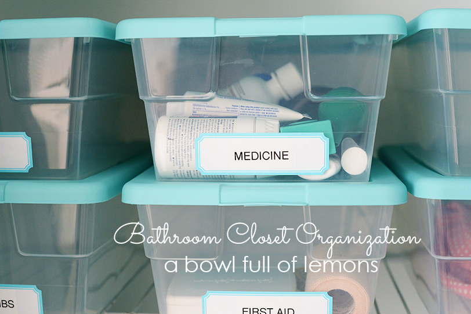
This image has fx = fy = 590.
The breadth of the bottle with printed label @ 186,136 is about 47mm.
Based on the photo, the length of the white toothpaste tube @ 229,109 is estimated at 109mm.
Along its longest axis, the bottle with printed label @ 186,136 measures 96mm.
